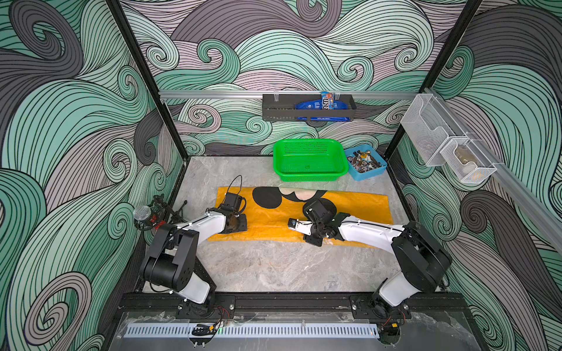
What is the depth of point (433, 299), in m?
0.776
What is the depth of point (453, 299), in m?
0.775
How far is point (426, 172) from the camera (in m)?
0.960
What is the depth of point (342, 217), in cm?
66.1
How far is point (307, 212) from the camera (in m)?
0.738
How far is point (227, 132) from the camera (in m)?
1.165
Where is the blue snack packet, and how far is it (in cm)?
(327, 101), 91.5 cm
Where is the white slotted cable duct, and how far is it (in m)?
(368, 330), 0.709 m
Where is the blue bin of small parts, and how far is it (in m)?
(364, 162), 1.199 m
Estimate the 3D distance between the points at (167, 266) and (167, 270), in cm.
0.7
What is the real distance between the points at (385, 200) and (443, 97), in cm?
48.8
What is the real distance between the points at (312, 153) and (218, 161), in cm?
54.5
